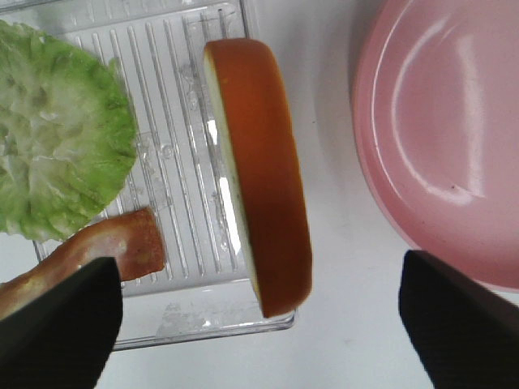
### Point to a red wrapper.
Can't see any red wrapper.

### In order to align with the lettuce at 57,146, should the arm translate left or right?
left

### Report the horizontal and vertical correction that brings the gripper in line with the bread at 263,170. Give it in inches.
0.1 to the right; 1.4 up

